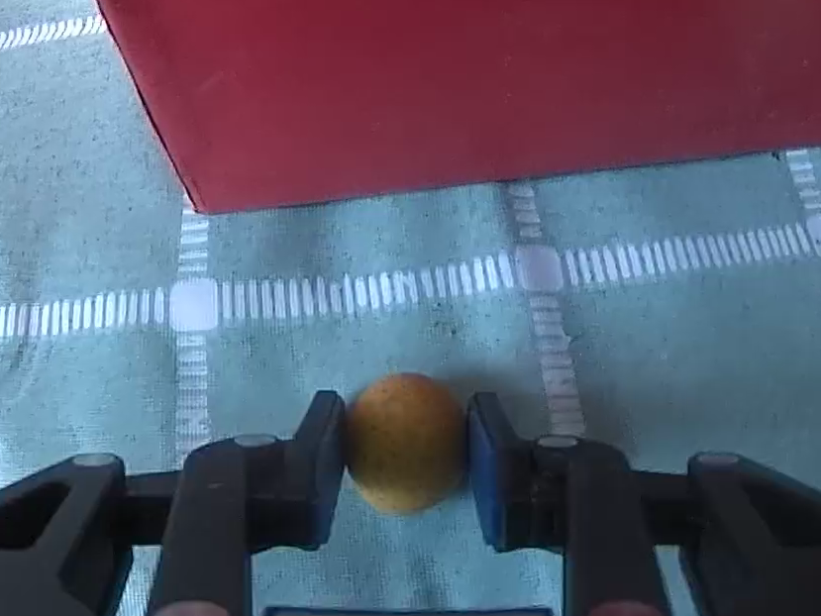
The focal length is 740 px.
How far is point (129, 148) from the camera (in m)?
0.204
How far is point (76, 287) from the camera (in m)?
0.184
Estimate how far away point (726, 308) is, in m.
0.183
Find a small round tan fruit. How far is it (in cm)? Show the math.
Position in the image: (408, 421)
Opposite edges: (406, 373), (406, 513)
Size in the image = 513 - 373 = 140 px
Actual size: about 2.9 cm
Depth = focal length * actual size / size in the image = 740 * 2.9 / 140 = 15.3 cm
